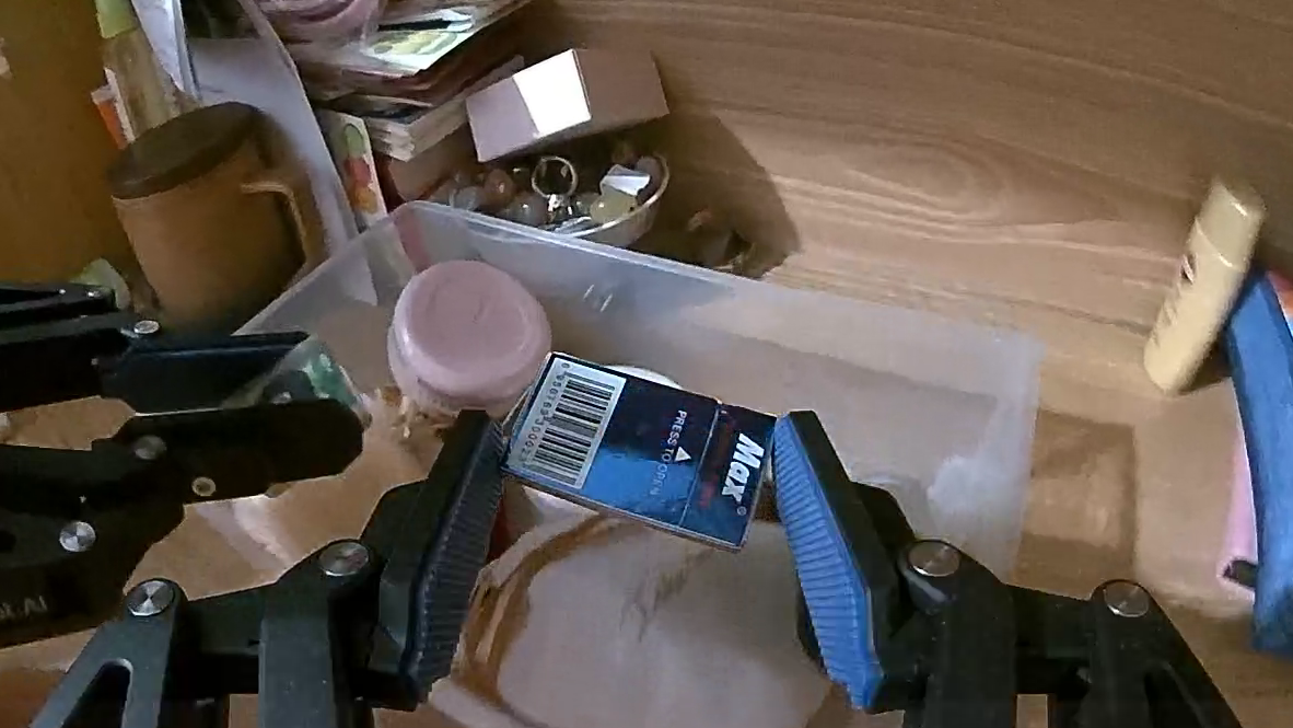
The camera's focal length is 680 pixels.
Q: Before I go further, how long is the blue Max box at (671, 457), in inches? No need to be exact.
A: Estimated 2 inches.
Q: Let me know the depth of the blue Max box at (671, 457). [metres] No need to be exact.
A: Close to 0.12 metres.
